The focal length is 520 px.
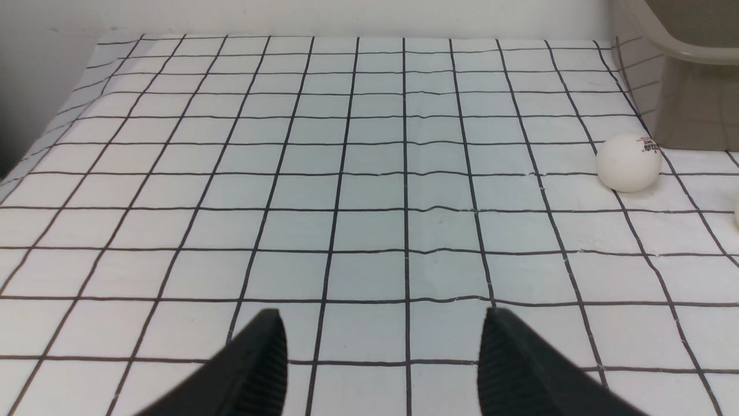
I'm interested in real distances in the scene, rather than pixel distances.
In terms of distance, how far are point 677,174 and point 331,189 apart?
0.25 meters

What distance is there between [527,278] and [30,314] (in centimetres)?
28.4

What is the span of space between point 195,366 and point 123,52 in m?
0.40

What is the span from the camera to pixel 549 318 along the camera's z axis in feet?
0.93

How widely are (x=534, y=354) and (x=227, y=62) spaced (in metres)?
0.49

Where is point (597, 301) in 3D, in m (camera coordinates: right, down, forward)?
(0.126, 0.048, 0.292)

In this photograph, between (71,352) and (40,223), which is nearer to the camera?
(71,352)

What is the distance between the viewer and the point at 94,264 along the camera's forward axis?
32.2 cm

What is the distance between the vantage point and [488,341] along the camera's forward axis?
111 millimetres

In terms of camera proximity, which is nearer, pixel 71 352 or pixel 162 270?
pixel 71 352

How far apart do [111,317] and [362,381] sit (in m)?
0.15

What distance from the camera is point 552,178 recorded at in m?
0.37

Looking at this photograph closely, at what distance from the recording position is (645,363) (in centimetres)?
26.3

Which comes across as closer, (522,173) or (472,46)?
(522,173)

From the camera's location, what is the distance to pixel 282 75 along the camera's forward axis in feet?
1.64

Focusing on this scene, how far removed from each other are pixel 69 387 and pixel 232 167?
0.19 m

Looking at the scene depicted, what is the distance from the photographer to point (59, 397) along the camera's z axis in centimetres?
25.6

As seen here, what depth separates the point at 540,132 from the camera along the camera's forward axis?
419 millimetres

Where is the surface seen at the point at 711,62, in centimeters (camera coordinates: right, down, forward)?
(20.6, -9.2, 31.7)

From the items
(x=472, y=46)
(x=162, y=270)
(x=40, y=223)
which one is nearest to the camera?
(x=162, y=270)

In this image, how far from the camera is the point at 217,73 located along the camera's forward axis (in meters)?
0.51

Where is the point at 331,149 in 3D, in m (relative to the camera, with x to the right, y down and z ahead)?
(-0.032, -0.051, 0.408)

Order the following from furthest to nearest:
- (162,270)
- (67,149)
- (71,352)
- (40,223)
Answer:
(67,149)
(40,223)
(162,270)
(71,352)
